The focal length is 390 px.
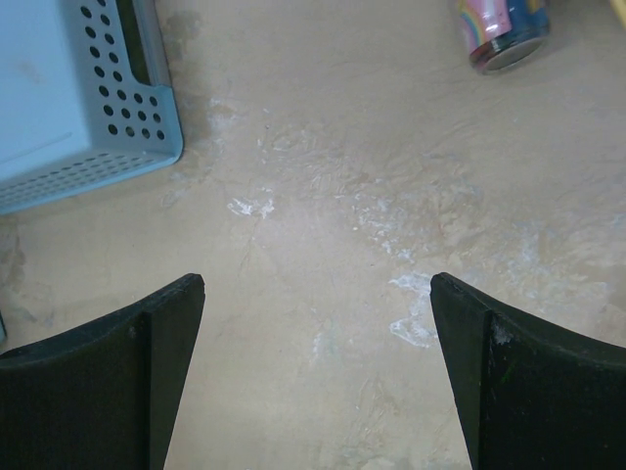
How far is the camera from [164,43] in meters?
0.337

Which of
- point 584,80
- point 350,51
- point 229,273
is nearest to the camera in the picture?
point 584,80

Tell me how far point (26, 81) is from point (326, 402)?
349 millimetres

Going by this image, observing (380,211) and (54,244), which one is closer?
(380,211)

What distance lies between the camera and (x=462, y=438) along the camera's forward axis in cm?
29.6

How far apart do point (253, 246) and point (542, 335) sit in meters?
0.273

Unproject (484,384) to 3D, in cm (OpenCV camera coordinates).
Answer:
(4.4, 3.9, 10.2)

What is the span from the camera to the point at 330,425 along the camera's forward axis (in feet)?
1.102

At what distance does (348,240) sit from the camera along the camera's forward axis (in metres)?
0.304

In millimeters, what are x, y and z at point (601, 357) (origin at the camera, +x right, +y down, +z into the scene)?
(50, 21, 67)

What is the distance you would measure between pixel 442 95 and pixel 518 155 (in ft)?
0.214

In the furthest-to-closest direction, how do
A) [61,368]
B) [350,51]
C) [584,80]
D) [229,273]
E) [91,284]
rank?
[91,284], [229,273], [350,51], [584,80], [61,368]

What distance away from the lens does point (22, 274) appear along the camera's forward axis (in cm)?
45.4

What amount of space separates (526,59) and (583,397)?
0.804 ft

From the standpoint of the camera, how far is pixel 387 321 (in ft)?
0.993

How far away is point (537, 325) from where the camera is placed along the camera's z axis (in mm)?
92

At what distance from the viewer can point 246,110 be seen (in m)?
0.318

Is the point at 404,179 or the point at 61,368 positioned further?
the point at 404,179

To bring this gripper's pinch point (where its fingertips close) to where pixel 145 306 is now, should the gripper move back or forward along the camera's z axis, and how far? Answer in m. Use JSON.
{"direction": "back", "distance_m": 0.043}

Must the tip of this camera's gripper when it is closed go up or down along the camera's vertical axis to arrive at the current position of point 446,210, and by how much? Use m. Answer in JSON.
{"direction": "up", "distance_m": 0.037}

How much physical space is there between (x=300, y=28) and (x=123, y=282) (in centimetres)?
29.8

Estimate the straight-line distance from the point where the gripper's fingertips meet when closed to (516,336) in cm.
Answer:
7.9

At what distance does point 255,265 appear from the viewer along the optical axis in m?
0.338

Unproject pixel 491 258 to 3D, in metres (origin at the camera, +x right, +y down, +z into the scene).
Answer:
(0.121, 0.013, 0.269)

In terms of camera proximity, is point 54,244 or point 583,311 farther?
point 54,244

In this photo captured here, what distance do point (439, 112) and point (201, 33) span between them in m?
0.210

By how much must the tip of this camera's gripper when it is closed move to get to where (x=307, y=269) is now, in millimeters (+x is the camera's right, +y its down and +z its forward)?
(-9, 9, 171)
